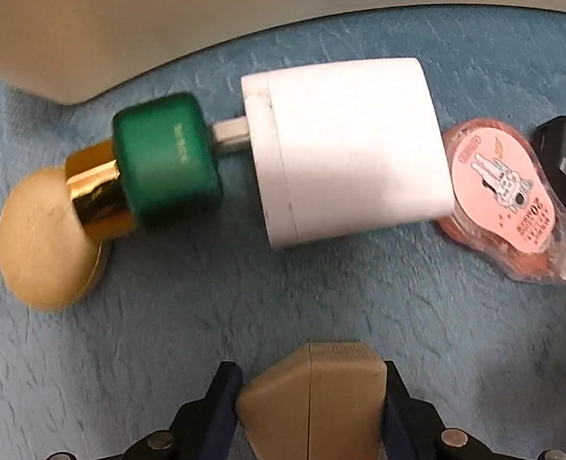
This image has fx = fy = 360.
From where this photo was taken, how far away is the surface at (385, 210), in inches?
3.4 inches

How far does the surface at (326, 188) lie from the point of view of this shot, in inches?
3.4 inches

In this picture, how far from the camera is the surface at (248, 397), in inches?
3.7 inches

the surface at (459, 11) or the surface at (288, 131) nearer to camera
the surface at (288, 131)

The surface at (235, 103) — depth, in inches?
4.5 inches

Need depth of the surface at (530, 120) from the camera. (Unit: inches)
4.5 inches

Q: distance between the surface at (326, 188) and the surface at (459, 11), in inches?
4.3 inches

